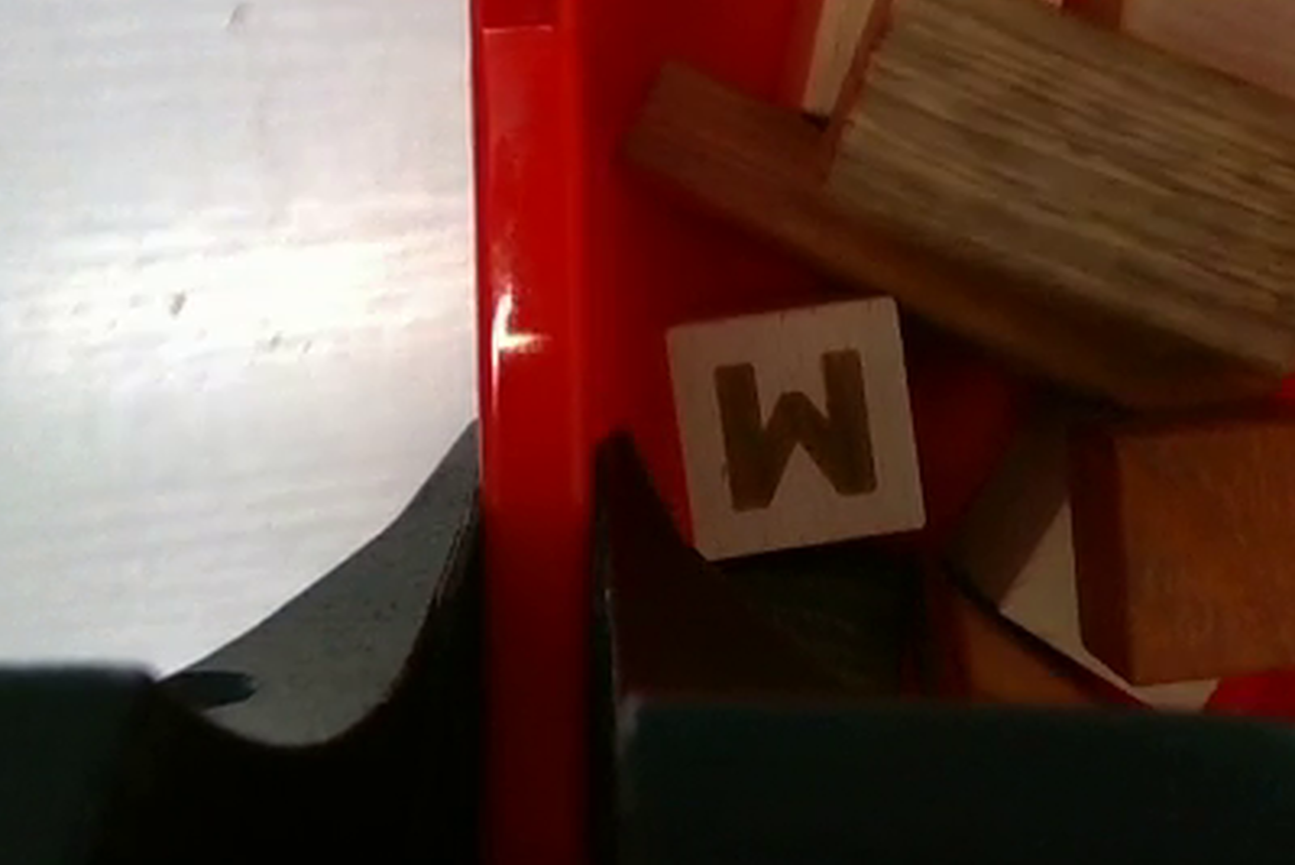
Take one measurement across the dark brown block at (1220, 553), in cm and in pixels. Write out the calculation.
True size ≈ 3.0 cm
Edge pixels: (1210, 419), (1229, 674)
Apparent size = √((1229 - 1210)² + (674 - 419)²) = 256 px
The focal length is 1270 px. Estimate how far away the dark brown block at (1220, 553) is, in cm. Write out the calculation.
Distance from the camera = focal length × true size / apparent size = 1270 × 3.0 / 256 = 14.9 cm
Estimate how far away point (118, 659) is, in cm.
19.1
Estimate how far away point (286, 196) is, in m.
0.188
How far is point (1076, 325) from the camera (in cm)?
15.4
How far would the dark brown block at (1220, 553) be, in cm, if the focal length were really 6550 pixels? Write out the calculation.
Distance from the camera = focal length × true size / apparent size = 6550 × 3.0 / 256 = 76.8 cm
